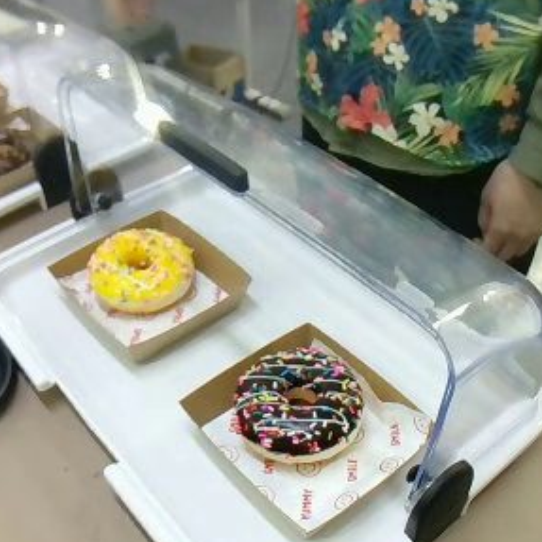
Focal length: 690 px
(1) will need to grip the donut located at x=301, y=403, how wide is it
[1] 5.6 cm
[2] 14.6 cm
[3] 9.0 cm
Solution: 3
(2) i need the depth for the donut located at x=301, y=403
[1] 47.8 cm
[2] 114.0 cm
[3] 73.8 cm
Solution: 1
